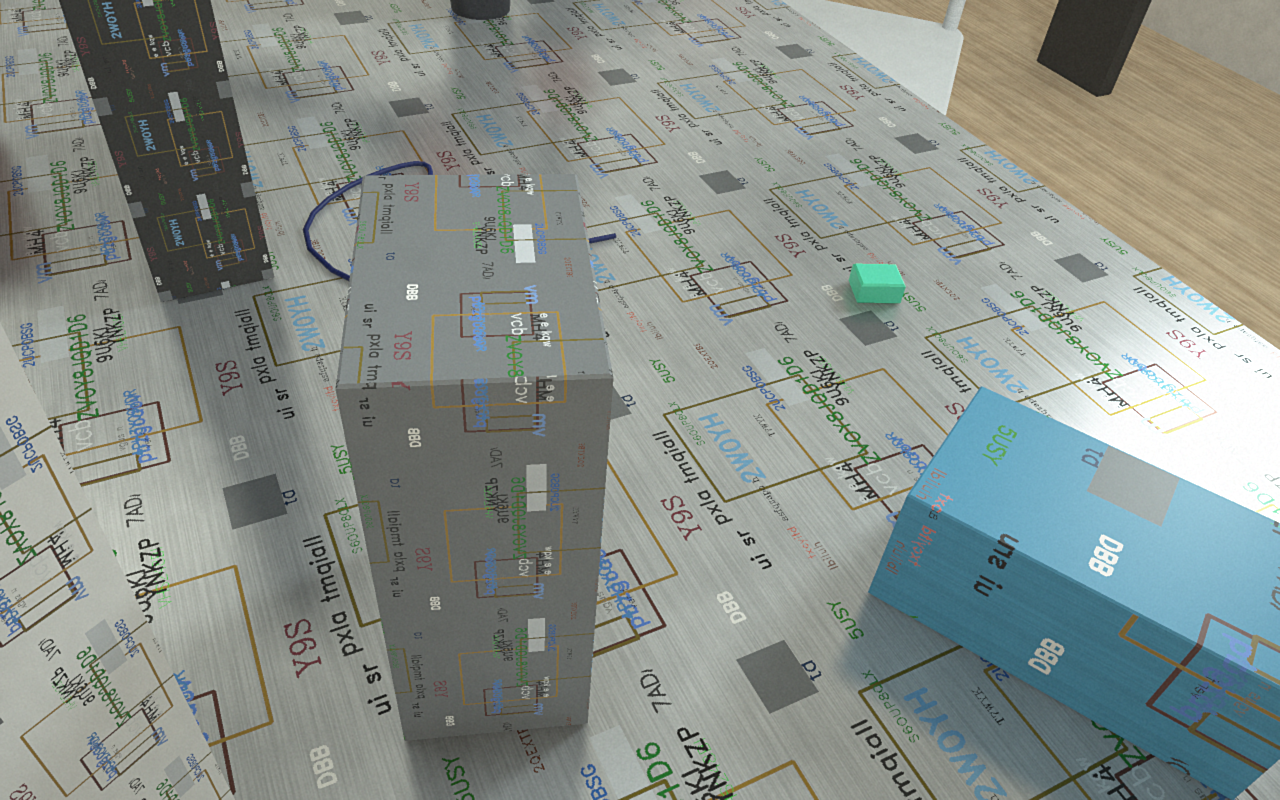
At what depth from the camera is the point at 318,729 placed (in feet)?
1.055

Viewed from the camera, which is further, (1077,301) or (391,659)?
(1077,301)

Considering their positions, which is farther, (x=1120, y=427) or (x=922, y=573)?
(x=1120, y=427)

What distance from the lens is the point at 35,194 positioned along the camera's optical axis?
0.536 meters

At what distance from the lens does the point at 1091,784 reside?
328 mm

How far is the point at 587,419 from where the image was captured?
0.227m

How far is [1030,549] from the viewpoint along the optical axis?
0.324 metres

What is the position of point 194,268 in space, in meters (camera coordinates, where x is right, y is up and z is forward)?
(-0.220, 0.065, 0.472)

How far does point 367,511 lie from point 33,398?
0.091 meters

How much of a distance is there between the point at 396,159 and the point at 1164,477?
45.6cm

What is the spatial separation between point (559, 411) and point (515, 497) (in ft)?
0.104

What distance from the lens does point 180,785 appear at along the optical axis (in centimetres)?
24.0

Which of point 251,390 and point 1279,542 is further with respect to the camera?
point 251,390

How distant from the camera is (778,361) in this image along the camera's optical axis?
1.571 ft

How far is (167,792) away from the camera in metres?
0.237

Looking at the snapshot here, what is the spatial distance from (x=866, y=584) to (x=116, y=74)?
375 mm

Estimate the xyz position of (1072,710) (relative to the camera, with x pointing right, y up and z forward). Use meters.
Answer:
(0.158, -0.113, 0.348)
